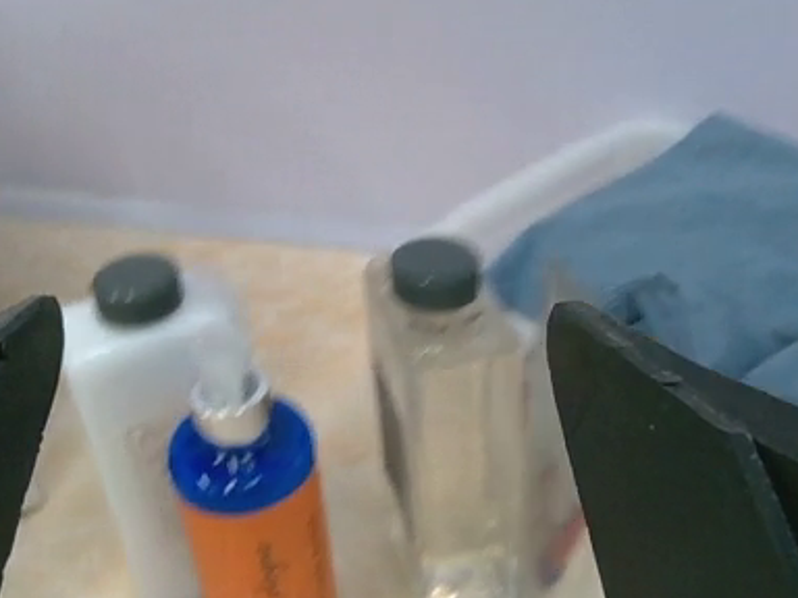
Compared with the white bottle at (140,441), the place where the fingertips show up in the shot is higher.
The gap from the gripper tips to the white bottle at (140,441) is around 0.211 metres.
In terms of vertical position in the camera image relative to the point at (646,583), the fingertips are further up.
